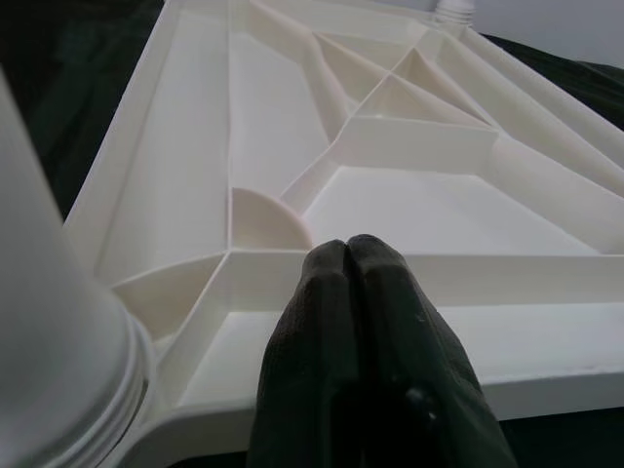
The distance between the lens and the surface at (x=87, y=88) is 229 millimeters.
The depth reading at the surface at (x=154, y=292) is 111 millimeters.
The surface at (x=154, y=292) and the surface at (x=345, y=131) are 135 millimeters apart.
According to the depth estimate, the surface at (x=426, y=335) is 61 millimeters from the camera.
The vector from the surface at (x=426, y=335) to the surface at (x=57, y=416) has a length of 61 millimeters.
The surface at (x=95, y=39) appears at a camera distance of 296 millimeters.
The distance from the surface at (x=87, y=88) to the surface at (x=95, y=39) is 96 millimeters.
